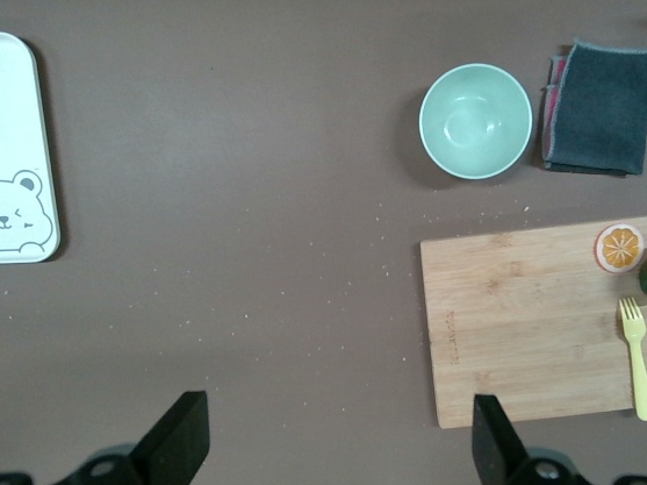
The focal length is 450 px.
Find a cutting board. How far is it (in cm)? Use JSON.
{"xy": [525, 326], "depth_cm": 54.1}
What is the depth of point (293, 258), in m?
0.551
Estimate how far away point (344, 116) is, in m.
0.529
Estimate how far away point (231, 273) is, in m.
0.555
